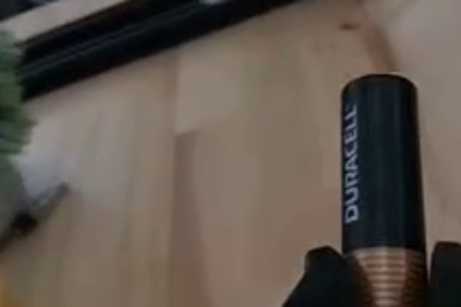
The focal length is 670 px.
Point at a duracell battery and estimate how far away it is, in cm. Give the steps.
Pixel: (383, 237)
Endpoints: (342, 220), (422, 220)
Span in the image = 422 - 342 = 80 px
Physical span ≈ 1.3 cm
Depth = focal length * physical span / span in the image = 670 * 1.3 / 80 = 10.9 cm
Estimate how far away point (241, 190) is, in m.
0.37
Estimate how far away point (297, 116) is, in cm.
40.3
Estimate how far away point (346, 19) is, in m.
0.47
